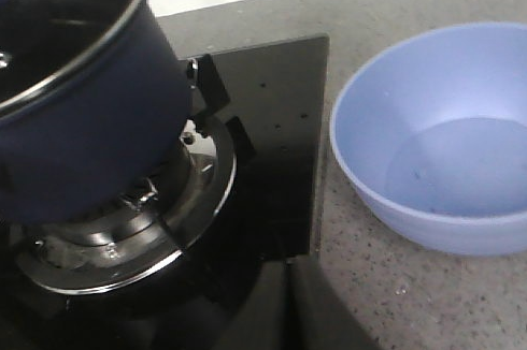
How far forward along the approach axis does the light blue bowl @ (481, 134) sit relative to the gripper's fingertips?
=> Around 9 inches to go.
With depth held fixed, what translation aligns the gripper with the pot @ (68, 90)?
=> Move 4 inches left and 0 inches up.
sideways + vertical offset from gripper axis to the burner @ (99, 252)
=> It's 5 inches left and 5 inches down.
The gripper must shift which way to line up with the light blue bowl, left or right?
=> The answer is right.
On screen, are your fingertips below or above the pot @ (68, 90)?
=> In the image, the fingertips are below the pot @ (68, 90).
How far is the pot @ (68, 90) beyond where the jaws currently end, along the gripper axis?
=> 6 inches along the approach axis.
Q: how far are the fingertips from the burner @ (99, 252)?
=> Close to 11 inches.
